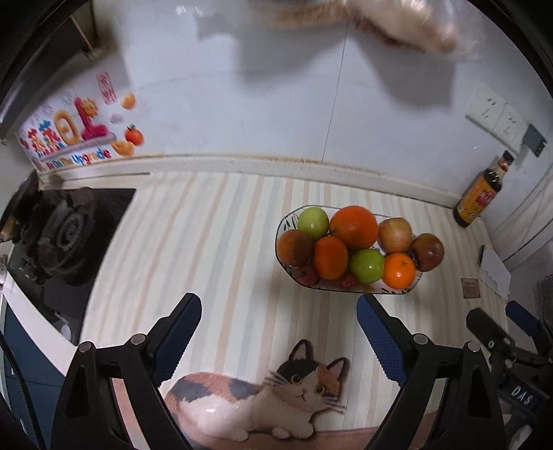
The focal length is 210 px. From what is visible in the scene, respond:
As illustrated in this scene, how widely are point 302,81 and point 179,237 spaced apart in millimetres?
342

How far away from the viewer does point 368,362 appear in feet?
0.837

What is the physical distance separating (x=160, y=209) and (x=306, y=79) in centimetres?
36.9

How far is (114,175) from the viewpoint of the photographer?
45.6 cm

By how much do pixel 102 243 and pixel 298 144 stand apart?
46.4 centimetres

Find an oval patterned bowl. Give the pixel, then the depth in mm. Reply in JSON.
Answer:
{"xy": [288, 222], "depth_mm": 355}

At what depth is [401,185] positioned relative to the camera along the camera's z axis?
408mm

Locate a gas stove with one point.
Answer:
[62,232]

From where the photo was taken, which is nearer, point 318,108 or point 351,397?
point 351,397

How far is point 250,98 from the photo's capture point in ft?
0.997

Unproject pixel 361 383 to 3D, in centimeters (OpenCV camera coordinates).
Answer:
(12.4, 21.9, 23.8)

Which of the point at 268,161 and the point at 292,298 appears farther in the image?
the point at 268,161

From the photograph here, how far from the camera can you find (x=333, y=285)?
11.54 inches

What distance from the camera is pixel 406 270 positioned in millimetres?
277

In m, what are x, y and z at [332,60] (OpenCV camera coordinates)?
(0.081, -0.259, 0.226)

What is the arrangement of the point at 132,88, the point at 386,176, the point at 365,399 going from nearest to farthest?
1. the point at 365,399
2. the point at 132,88
3. the point at 386,176

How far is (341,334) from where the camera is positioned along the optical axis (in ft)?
0.922

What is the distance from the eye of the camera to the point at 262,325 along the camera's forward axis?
288 millimetres

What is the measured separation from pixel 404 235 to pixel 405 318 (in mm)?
140
